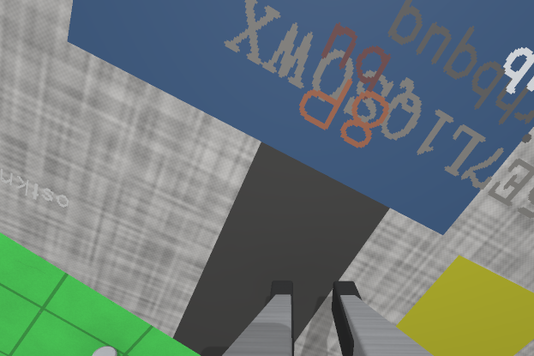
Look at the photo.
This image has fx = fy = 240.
How far would my fingertips travel in a straight line to get to the spot at pixel column 199, row 95?
~92 mm
In this image, how far are the gripper's fingertips from the spot at pixel column 75, row 9?
~135 mm
Distance from the jaw tips to the spot at pixel column 96, row 286 along the approach axis?
~16 mm
sideways move needed to align with the spot at pixel column 96, row 286?
Left by 108 mm
